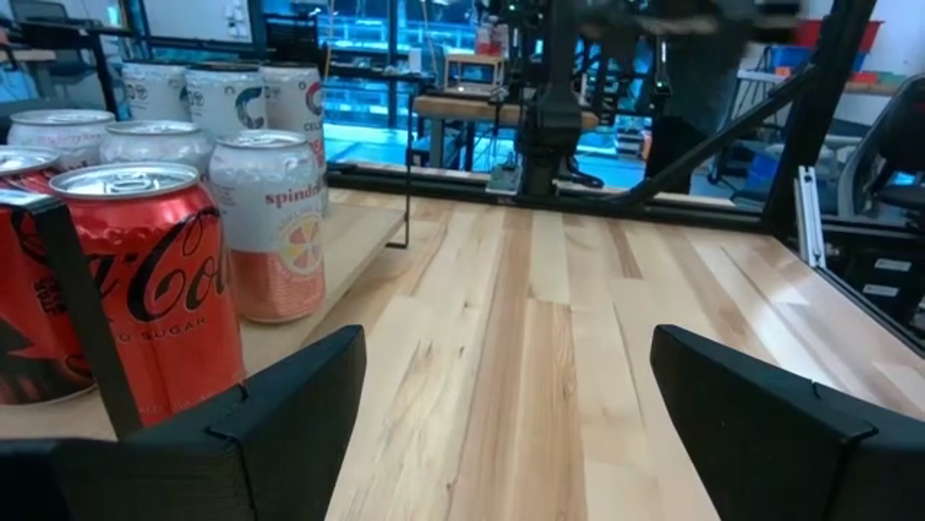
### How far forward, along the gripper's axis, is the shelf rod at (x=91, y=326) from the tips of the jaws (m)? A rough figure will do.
0.04

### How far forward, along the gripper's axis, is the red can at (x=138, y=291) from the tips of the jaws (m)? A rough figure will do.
0.08

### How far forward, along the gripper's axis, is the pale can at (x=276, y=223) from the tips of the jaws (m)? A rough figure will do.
0.19

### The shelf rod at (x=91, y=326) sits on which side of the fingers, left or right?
left

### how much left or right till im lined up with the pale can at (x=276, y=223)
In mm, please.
left: 129

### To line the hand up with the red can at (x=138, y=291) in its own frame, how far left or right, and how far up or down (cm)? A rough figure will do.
left: 15 / down: 2

